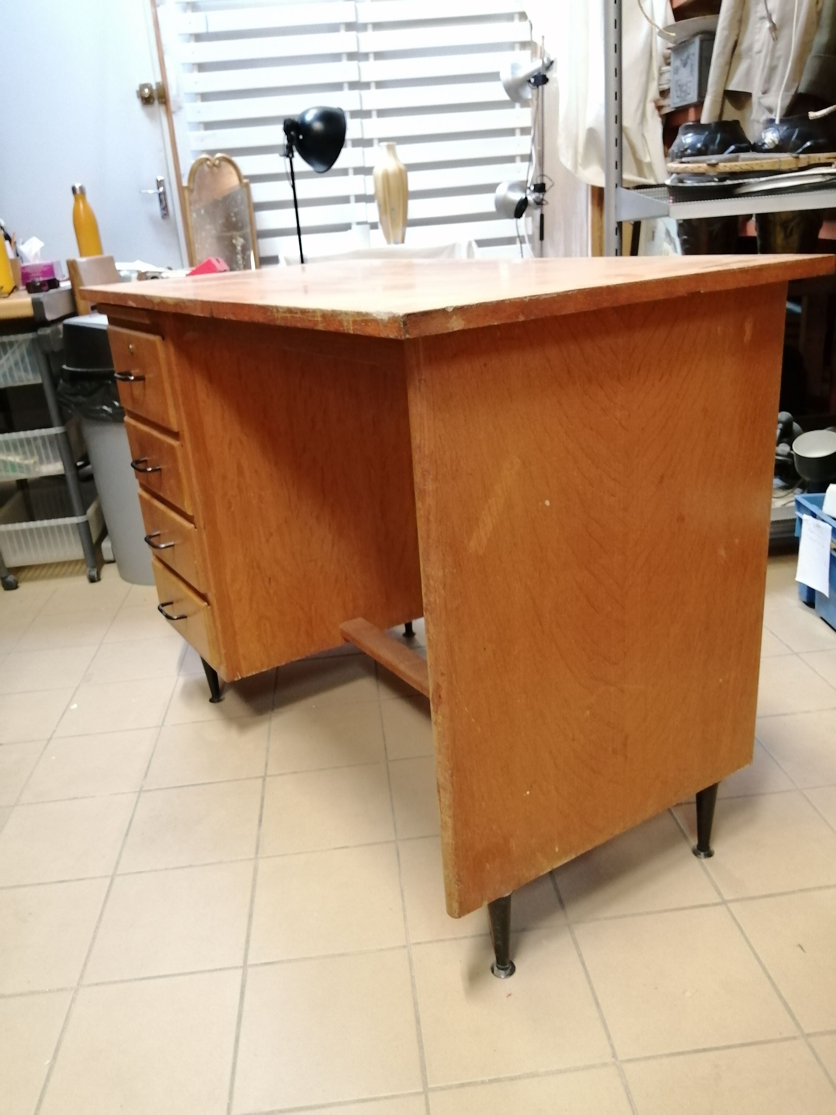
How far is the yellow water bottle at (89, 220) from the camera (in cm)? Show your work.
Edge pixels: (77, 183), (91, 256)
Real size ≈ 22.7 cm
Size in the image = √((91 − 77)² + (256 − 183)²) = 74 px
Focal length ≈ 840 px
Depth = focal length × real size / size in the image = 840 × 22.7 / 74 = 257.7 cm
